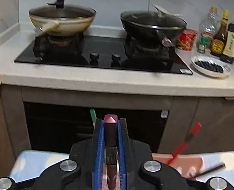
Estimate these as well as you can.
Looking at this photo, is the point at (127, 15) or the red chopstick at pixel (185, 144) farther from where the picture was taken? the point at (127, 15)
Find which of the point at (118, 52) and the point at (71, 17) lies farther from the camera. the point at (118, 52)
Depth to the kitchen counter at pixel (138, 81), please. Answer in cm. No need to be exact. 77 centimeters
Which has more distance from the camera: the point at (37, 81) or the point at (96, 22)? the point at (96, 22)
Please tell me the depth of the point at (173, 80) as seen from the camera. Answer in cm. No need to be exact. 82 centimeters
Along the viewing direction, how far away is the point at (67, 73), in cm? No need to be exact. 77 centimeters
